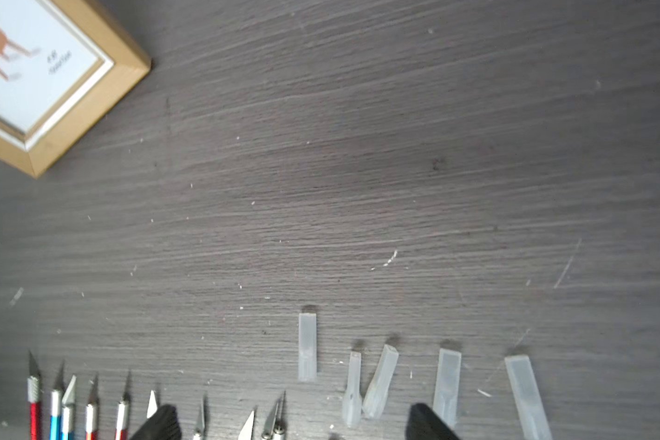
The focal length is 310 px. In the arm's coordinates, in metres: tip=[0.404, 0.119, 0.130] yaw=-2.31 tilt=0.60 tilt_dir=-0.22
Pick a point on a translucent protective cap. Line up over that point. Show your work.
Translucent protective cap: pixel (377, 390)
Where the gripper would land: (358, 332)
Error right in the image ≈ 0.013 m
Error up in the image ≈ -0.033 m
Image right, in the arm's axes = (cos(yaw), sin(yaw)) = (cos(-2.31), sin(-2.31)) = (-0.674, -0.739)
Image up, in the arm's axes = (-sin(yaw), cos(yaw)) = (0.739, -0.674)
Move = error right · image right + error up · image up = 0.013 · (-0.674, -0.739) + (-0.033) · (0.739, -0.674) = (-0.033, 0.013) m
Target = tip + move = (0.404, 0.119) + (-0.033, 0.013) = (0.371, 0.132) m
Distance to move = √((-0.033)² + 0.013²) = 0.035 m
Lined up before moving (within 0.02 m)? 0.035 ≥ 0.02, so no
